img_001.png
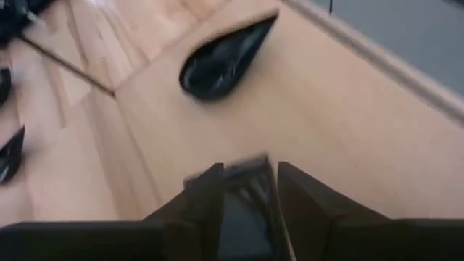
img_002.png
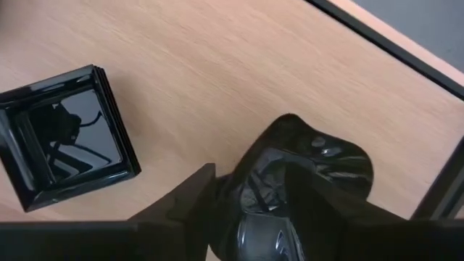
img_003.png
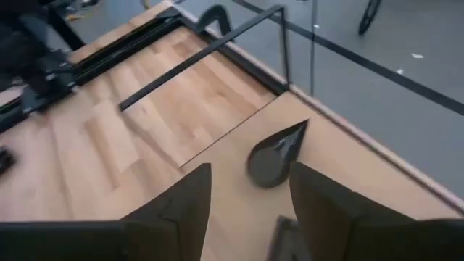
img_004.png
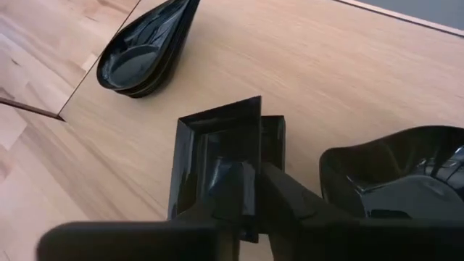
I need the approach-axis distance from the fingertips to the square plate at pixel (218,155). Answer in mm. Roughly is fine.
21 millimetres.

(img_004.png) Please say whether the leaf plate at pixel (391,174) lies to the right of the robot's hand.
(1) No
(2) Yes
2

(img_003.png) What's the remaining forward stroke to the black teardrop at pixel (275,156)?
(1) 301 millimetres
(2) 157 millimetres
2

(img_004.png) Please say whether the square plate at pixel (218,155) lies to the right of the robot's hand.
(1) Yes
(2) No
2

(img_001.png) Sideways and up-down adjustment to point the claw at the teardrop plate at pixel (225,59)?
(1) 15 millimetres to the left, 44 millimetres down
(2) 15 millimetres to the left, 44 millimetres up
2

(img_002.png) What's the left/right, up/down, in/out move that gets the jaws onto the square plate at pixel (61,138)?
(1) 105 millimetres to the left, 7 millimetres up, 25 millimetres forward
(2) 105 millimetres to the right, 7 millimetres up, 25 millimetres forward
1

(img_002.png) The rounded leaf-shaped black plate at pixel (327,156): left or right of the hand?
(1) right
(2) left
1

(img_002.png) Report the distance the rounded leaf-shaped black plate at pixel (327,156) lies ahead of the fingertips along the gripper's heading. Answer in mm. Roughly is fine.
16 millimetres.

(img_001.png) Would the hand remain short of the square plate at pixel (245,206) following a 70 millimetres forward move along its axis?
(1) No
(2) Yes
1

